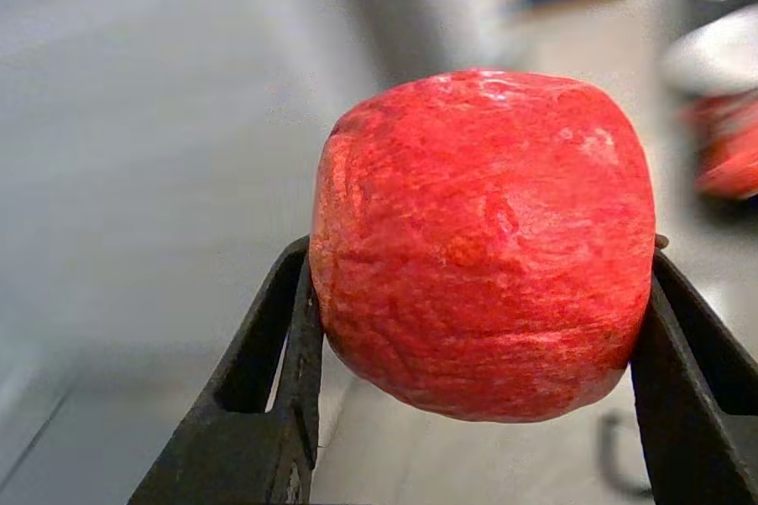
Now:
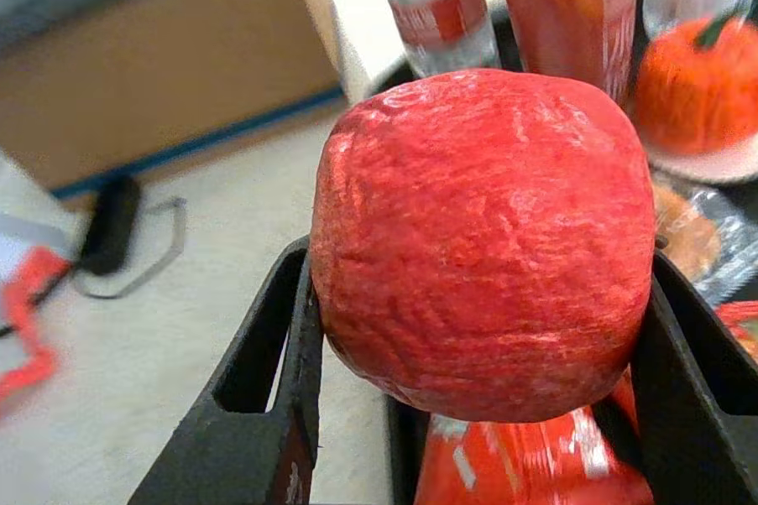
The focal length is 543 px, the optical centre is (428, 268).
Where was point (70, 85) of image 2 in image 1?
out of view
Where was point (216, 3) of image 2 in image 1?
out of view
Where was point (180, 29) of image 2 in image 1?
out of view
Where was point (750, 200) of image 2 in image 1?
out of view
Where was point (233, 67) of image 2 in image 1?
out of view
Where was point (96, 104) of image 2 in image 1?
out of view
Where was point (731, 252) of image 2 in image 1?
out of view
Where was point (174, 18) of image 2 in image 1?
out of view
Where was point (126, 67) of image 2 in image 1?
out of view
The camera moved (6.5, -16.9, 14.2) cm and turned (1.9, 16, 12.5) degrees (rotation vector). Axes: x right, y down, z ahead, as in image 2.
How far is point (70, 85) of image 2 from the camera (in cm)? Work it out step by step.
Match in image 1: out of view, so can't triangulate
Depth ≈ 40.4 cm
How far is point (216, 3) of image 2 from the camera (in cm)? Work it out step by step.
Match in image 1: out of view, so can't triangulate
Depth ≈ 38.8 cm
